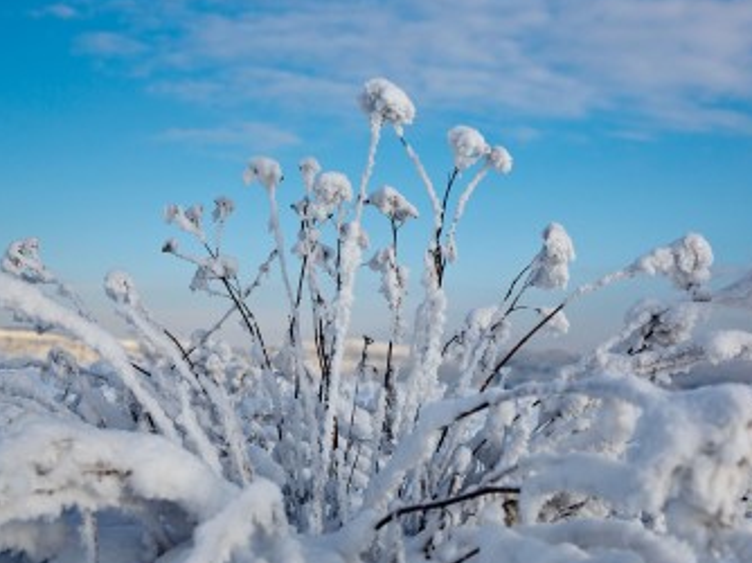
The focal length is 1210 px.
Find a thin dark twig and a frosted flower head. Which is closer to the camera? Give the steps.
Thin dark twig: at (444, 503), depth ≈ 71.5 cm
Frosted flower head: at (681, 262), depth ≈ 92.0 cm
Compare the depths: 71.5 < 92.0
Answer: thin dark twig
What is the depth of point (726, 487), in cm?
59.5
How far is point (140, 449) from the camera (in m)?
0.687
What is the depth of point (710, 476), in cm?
59.2
